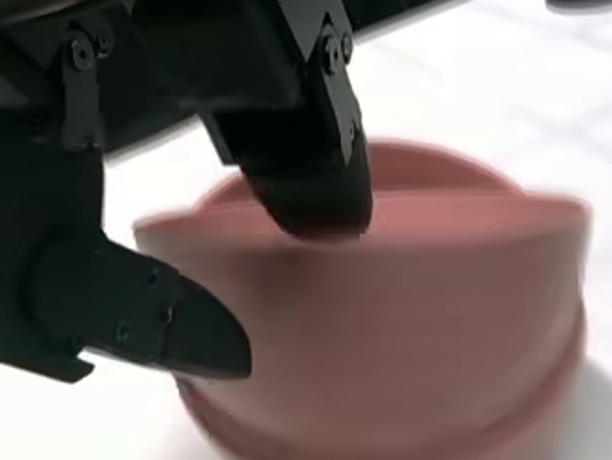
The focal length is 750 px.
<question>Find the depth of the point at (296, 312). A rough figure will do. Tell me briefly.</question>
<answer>Approximately 17 cm.</answer>
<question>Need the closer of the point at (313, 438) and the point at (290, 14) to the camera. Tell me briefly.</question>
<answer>The point at (290, 14) is nearer the lens.</answer>
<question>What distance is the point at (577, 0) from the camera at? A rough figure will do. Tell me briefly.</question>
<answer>The depth is 56 cm.</answer>
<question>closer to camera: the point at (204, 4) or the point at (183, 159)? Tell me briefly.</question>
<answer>The closer one is the point at (204, 4).</answer>
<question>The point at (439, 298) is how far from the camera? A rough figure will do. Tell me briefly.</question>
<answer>Looks like 17 cm.</answer>
